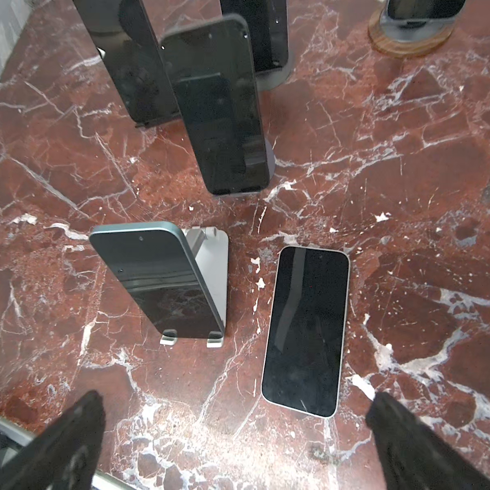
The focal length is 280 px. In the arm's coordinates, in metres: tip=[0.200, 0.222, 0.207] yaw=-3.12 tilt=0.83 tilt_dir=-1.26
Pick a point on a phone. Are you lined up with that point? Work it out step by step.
Phone: pixel (301, 371)
Where the gripper would land if lowered vertically: (288, 364)
Offset right in the picture: about 0.012 m
Offset up in the picture: about -0.005 m
Picture right, in the arm's axes = (cos(yaw), sin(yaw)) = (cos(-3.12), sin(-3.12)) = (-1.000, -0.022)
Picture up, in the arm's axes = (-sin(yaw), cos(yaw)) = (0.022, -1.000)
Move = offset right * picture right + offset up * picture up = 0.012 * (-1.000, -0.022) + (-0.005) * (0.022, -1.000) = (-0.012, 0.005) m
New position = tip + move = (0.200, 0.222) + (-0.012, 0.005) = (0.188, 0.227) m
Distance to move = sqrt((-0.012)^2 + 0.005^2) = 0.013 m
Lined up (within 0.02 m)? 0.013 < 0.02, so yes
